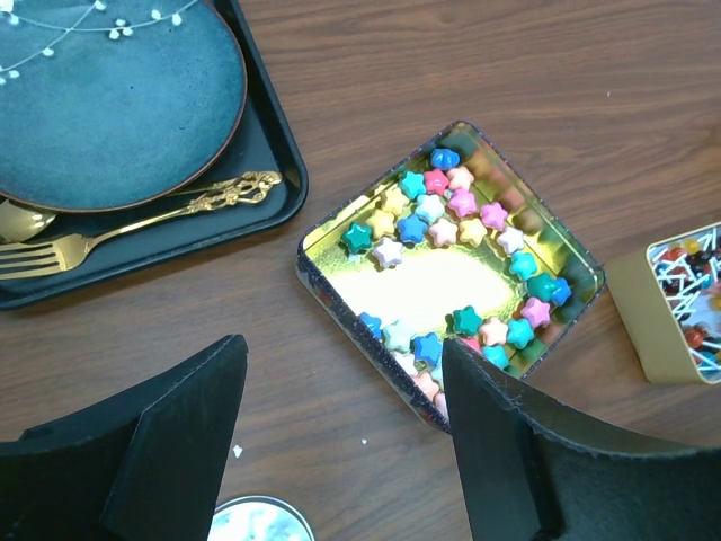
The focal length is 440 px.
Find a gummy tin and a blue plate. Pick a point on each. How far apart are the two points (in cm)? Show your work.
Gummy tin: pixel (442, 276), depth ≈ 35.2 cm
Blue plate: pixel (124, 90), depth ≈ 33.5 cm
Offset in the image plane ≈ 28.6 cm
Depth offset = 35.2 - 33.5 = 1.7 cm
Distance = √(offset in the image plane² + depth offset²) = √(28.6² + 1.7²) = 28.7 cm
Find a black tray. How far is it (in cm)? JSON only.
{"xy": [264, 145], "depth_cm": 35.4}
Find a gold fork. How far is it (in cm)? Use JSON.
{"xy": [56, 256], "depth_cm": 30.0}
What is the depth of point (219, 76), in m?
0.34
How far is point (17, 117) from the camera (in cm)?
31.3
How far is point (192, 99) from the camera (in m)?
0.34
